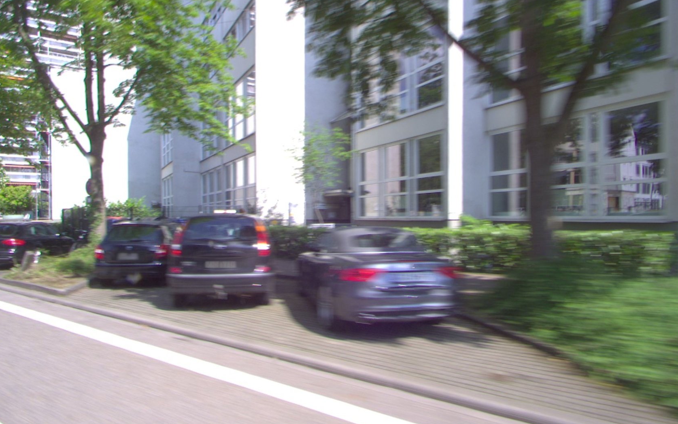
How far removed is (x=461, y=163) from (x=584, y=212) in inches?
151

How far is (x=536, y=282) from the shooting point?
5531 mm

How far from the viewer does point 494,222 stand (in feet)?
44.3

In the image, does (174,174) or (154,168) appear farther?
(154,168)

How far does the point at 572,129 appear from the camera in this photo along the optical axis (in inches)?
235

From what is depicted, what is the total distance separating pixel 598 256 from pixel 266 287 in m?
7.44

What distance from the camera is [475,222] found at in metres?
11.7

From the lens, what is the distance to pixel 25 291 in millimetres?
8066

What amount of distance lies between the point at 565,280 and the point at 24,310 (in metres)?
8.50

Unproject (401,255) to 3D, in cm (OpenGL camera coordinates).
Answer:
(84, -57, -537)

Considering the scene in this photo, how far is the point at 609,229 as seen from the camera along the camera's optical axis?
1056 centimetres

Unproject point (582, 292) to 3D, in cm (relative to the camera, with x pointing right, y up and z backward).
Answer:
(310, -99, -509)

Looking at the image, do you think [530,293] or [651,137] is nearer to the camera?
[530,293]

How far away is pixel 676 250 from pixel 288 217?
35.9 ft

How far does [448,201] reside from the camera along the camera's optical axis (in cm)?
1310

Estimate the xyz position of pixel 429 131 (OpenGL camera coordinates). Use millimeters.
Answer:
(3147, 2675, -13893)

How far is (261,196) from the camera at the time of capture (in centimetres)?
1740

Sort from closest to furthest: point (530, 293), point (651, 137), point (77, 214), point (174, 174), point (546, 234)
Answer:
point (530, 293) → point (546, 234) → point (651, 137) → point (77, 214) → point (174, 174)

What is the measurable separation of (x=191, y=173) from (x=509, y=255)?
21828 millimetres

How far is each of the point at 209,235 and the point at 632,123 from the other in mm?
13125

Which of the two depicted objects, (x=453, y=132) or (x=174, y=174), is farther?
(x=174, y=174)

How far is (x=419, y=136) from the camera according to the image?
1438 centimetres

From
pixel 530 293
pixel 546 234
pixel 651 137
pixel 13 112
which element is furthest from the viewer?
pixel 13 112
